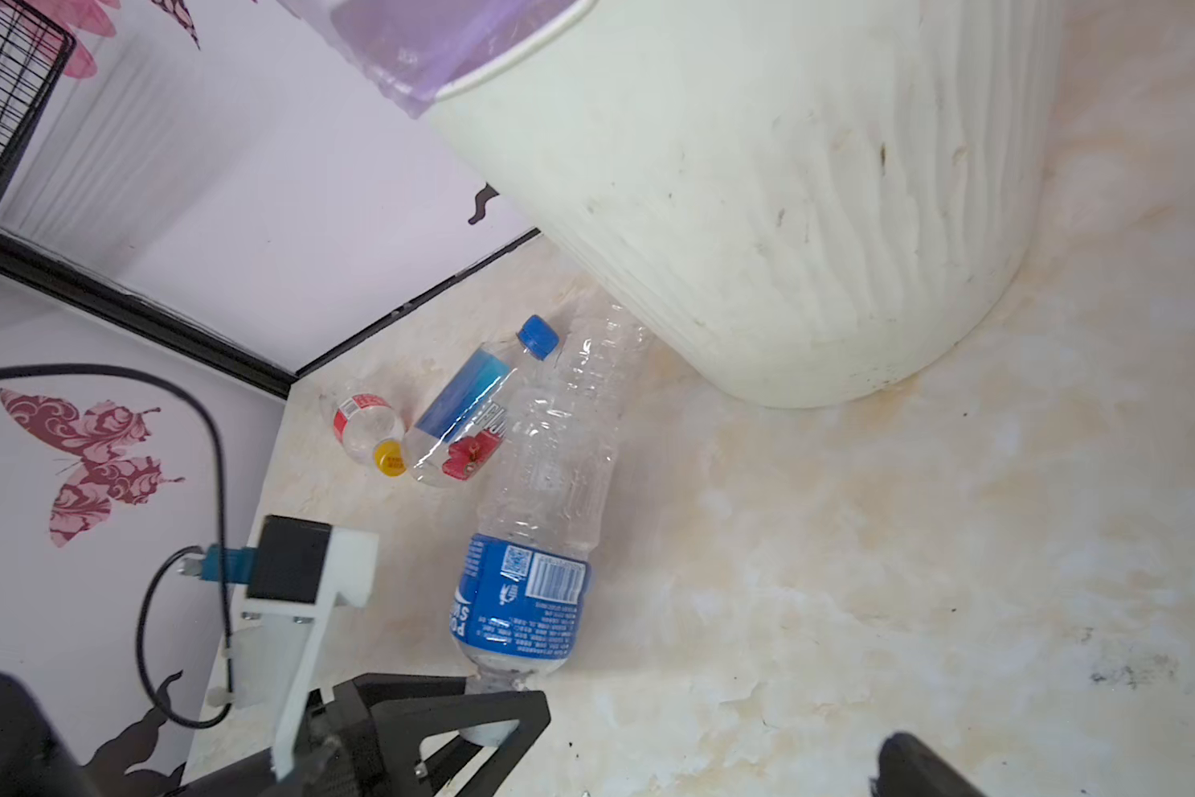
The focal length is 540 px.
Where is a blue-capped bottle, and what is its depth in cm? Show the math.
Pixel: (451, 444)
Opposite edges: (419, 479), (547, 326)
Span in pixels = sqrt((547 - 419)^2 + (479 - 326)^2) = 199 px
Real span: about 17.1 cm
Depth = focal length * real span / span in pixels = 540 * 17.1 / 199 = 46.4 cm
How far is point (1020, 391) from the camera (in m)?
0.27
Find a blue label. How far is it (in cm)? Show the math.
Pixel: (520, 591)
Opposite edges: (459, 586), (579, 616)
Span in pixels = sqrt((579 - 459)^2 + (616 - 586)^2) = 124 px
Real span: about 5.9 cm
Depth = focal length * real span / span in pixels = 540 * 5.9 / 124 = 25.7 cm
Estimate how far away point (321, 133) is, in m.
0.53
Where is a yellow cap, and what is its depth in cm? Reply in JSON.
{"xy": [386, 457], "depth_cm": 51.7}
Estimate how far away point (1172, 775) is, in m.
0.20
